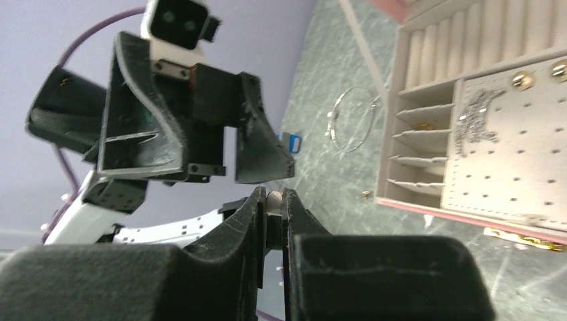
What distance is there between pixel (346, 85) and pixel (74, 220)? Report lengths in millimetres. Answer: 446 mm
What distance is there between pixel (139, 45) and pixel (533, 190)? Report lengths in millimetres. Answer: 264 mm
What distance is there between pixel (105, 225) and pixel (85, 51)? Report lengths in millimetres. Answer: 427 mm
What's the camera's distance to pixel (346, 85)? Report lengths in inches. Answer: 19.7 in
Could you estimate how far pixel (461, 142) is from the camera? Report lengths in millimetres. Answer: 201 mm
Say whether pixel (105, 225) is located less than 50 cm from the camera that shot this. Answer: Yes
